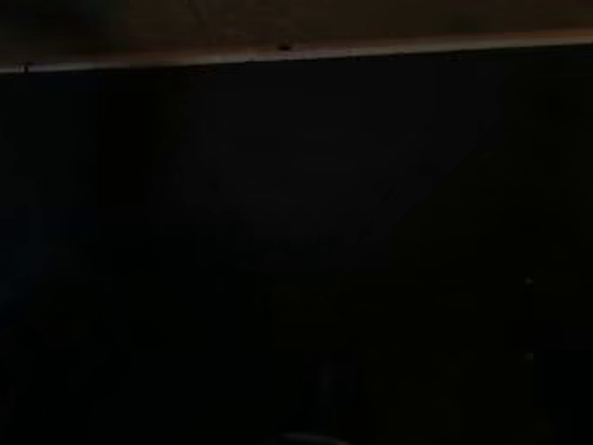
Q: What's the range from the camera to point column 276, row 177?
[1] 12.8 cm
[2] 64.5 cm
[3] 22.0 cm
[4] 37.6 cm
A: [2] 64.5 cm
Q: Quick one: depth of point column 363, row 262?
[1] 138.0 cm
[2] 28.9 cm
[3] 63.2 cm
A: [3] 63.2 cm
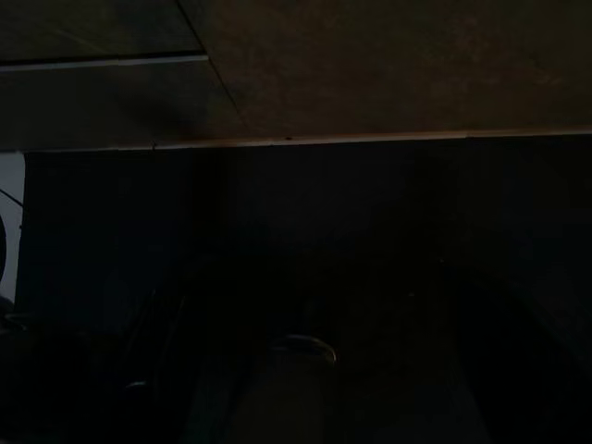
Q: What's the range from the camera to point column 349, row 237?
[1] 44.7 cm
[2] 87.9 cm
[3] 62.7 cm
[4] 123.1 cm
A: [3] 62.7 cm
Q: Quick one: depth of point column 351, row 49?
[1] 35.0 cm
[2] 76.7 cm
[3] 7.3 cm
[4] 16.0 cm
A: [1] 35.0 cm
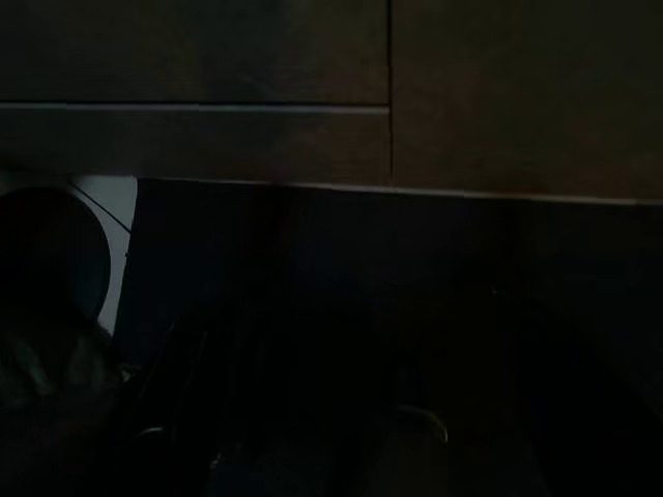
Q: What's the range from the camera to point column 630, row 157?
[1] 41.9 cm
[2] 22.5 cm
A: [1] 41.9 cm
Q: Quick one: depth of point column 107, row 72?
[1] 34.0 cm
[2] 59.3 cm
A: [1] 34.0 cm
